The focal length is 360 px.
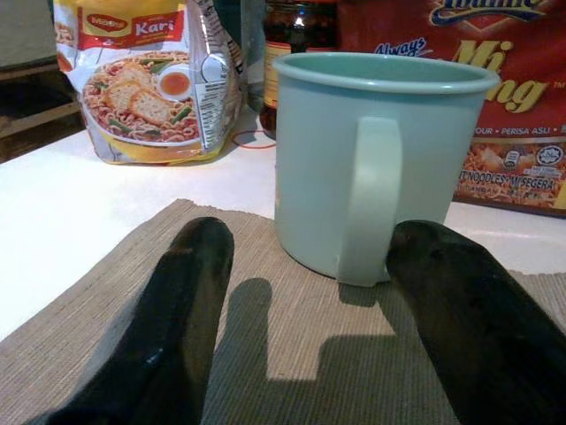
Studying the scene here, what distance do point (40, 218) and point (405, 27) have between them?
0.213 meters

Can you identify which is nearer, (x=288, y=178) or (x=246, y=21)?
(x=288, y=178)

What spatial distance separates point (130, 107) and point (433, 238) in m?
0.202

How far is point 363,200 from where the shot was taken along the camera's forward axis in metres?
0.092

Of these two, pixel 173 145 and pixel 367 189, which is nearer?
pixel 367 189

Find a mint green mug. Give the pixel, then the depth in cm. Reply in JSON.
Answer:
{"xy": [380, 159], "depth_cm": 9.6}

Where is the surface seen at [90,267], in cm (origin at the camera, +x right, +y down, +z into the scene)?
(-8.2, 2.6, 15.4)

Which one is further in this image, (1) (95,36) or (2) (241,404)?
(1) (95,36)

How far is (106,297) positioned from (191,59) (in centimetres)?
14.8

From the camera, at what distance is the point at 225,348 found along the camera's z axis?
0.118m

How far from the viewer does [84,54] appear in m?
0.220

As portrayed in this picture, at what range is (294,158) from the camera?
0.128m

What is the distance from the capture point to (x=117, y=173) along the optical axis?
234 mm

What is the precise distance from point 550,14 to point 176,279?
192 mm

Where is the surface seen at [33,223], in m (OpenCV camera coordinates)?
(-0.127, 0.008, 0.183)

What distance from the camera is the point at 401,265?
0.097m

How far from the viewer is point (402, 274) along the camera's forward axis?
0.319ft

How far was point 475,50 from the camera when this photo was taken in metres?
0.171
